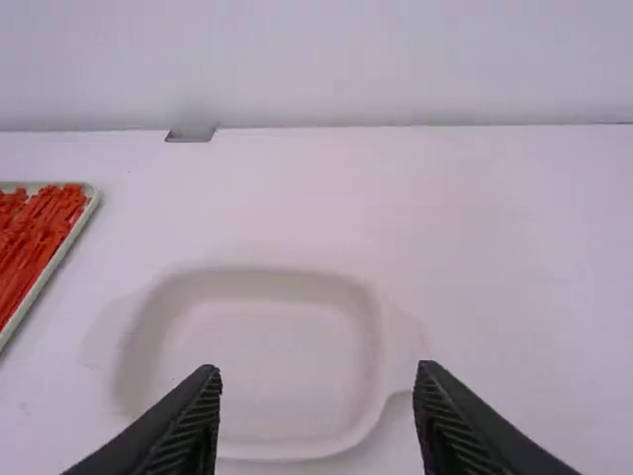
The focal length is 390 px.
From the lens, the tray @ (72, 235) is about 39.2 cm away.
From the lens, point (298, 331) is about 31.2 cm away.
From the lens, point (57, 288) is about 36.1 cm away.
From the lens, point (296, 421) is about 26.5 cm away.
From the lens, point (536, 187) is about 41.0 cm away.
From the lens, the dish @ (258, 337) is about 31.0 cm away.
